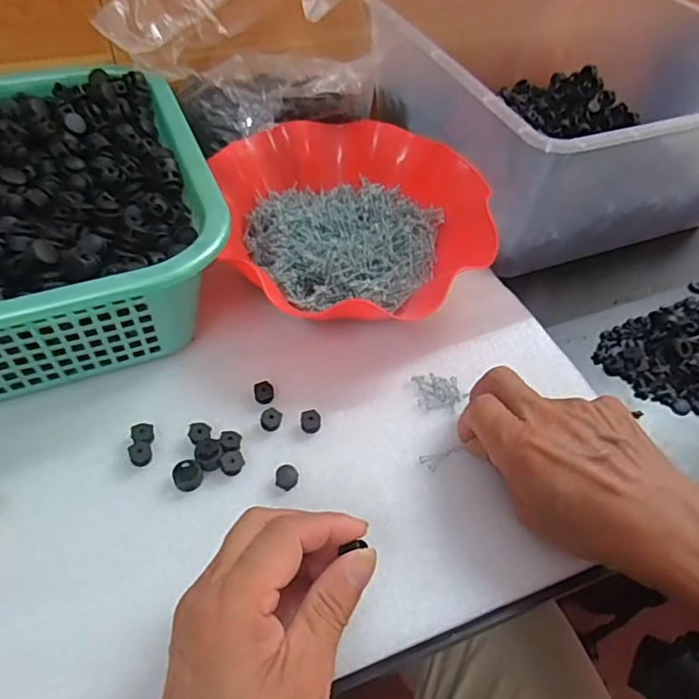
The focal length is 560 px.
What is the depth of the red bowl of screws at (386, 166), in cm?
45.7
